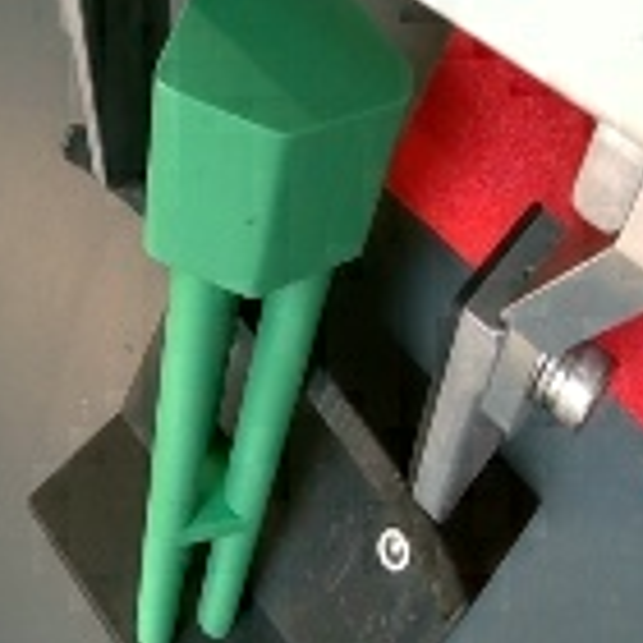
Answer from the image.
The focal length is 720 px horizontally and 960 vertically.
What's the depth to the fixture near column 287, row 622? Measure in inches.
8.8 inches

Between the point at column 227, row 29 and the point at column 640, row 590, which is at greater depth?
The point at column 640, row 590

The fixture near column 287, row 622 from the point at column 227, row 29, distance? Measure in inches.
6.0 inches

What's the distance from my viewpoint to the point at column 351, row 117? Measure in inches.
4.3 inches

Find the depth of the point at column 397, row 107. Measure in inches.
4.5 inches

